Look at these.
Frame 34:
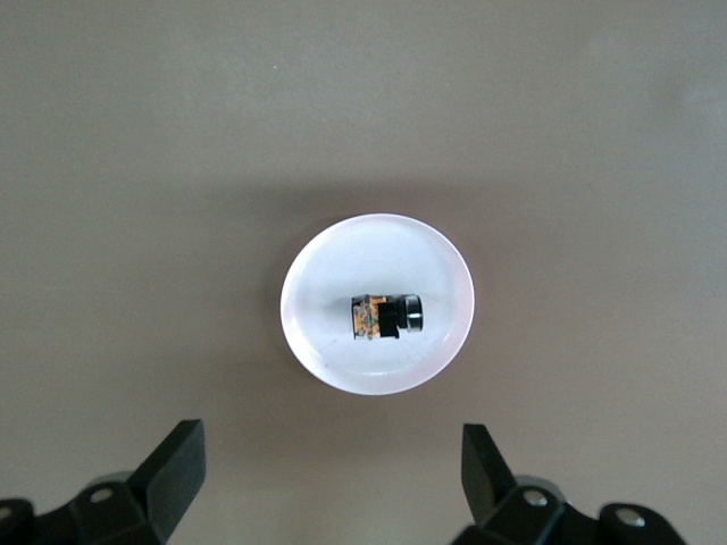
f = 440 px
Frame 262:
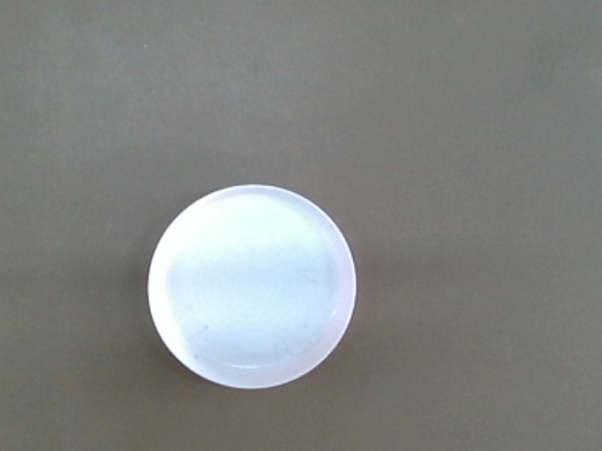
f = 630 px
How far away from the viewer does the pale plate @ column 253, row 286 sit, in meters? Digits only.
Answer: 0.570
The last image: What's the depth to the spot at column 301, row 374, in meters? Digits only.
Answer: 0.568
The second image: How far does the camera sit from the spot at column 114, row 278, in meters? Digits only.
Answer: 0.552
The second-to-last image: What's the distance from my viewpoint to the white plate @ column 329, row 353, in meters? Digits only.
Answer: 0.445
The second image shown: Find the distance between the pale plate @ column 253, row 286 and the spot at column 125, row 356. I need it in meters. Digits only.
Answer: 0.134
